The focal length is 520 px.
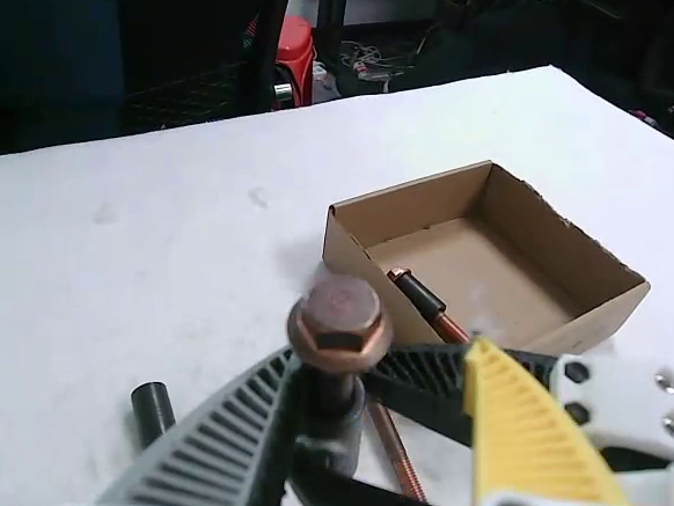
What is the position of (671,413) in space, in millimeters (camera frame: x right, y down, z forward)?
(71, 34, 110)

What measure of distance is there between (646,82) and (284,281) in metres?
1.519

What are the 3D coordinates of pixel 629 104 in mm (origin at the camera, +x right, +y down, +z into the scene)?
(853, -433, 1502)

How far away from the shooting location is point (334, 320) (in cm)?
10.2

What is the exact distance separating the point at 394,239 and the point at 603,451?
0.293m

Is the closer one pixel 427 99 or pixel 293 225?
pixel 293 225

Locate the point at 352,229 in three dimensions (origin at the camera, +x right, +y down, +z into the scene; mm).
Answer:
(11, -16, 367)

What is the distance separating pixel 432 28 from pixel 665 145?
1.674 m

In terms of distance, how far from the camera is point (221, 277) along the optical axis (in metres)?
0.359

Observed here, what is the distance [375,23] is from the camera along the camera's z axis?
2.162m

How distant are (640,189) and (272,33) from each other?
491 mm

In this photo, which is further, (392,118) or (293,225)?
(392,118)

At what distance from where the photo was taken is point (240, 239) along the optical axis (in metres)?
0.388

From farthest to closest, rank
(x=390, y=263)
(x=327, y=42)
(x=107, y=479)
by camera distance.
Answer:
(x=327, y=42)
(x=390, y=263)
(x=107, y=479)

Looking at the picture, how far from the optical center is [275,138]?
0.490 meters

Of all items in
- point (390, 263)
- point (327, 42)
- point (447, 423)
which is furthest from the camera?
point (327, 42)

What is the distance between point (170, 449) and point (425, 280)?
30.0 cm

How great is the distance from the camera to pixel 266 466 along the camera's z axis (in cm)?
8.7

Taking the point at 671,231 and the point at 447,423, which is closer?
the point at 447,423

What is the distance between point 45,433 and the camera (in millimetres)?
271

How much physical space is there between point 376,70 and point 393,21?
14.19 inches

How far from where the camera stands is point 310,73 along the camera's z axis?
150.8 cm

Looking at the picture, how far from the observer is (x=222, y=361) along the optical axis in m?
0.311
